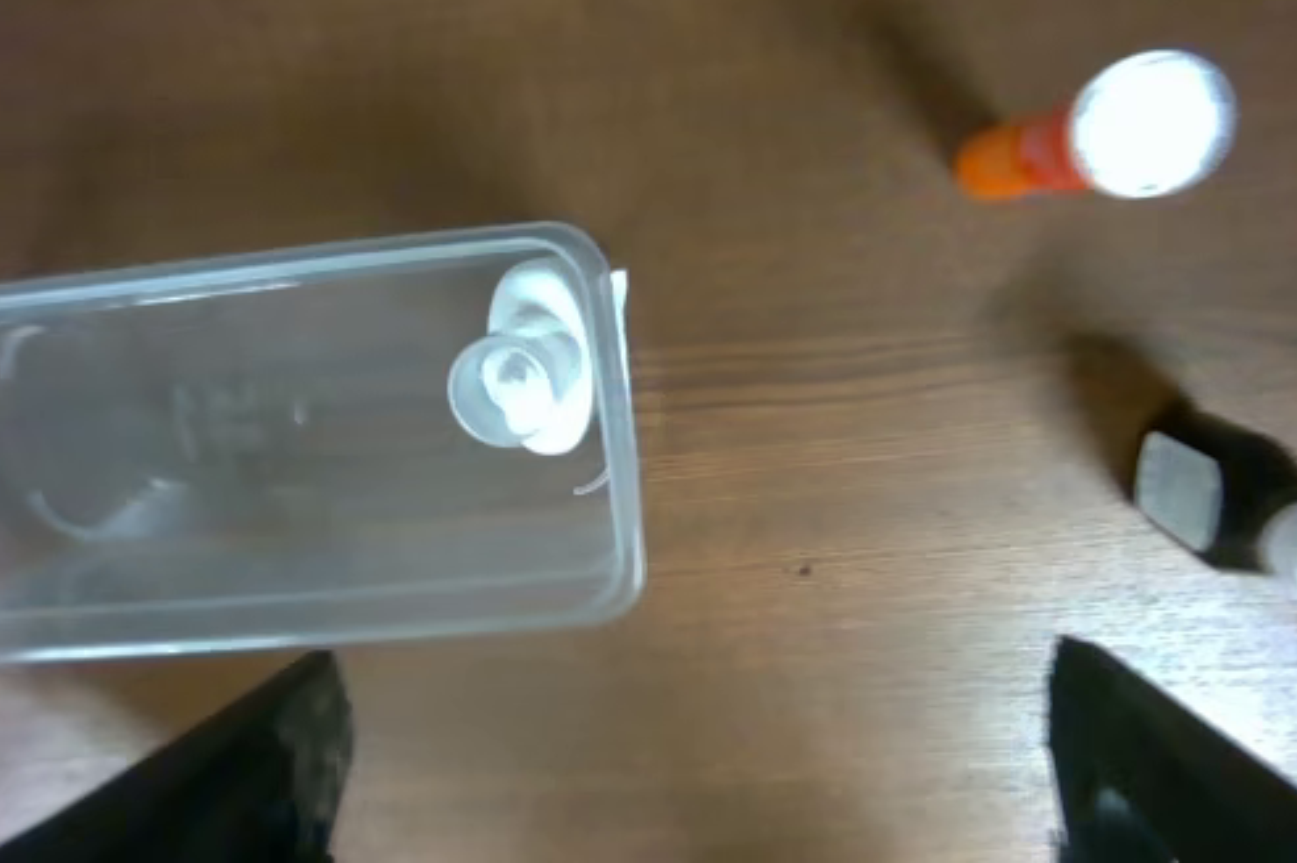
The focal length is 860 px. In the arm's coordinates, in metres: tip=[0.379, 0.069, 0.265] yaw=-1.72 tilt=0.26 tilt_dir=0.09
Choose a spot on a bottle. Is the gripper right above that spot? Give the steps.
Bottle: at (1232, 495)
Where the gripper would land: (709, 355)
Offset right in the image ≈ 0.182 m
Offset up in the image ≈ -0.035 m
Image right, in the arm's axes = (cos(yaw), sin(yaw)) = (cos(-1.72), sin(-1.72)) = (-0.149, -0.989)
Image up, in the arm's axes = (-sin(yaw), cos(yaw)) = (0.989, -0.149)
Move = offset right * image right + offset up * image up = 0.182 * (-0.149, -0.989) + (-0.035) * (0.989, -0.149) = (-0.062, -0.175) m
Target = tip + move = (0.379, 0.069) + (-0.062, -0.175) = (0.317, -0.106) m
Length of the move = sqrt((-0.062)^2 + (-0.175)^2) = 0.186 m
Lined up (within 0.02 m)? 0.186 >= 0.02, so no
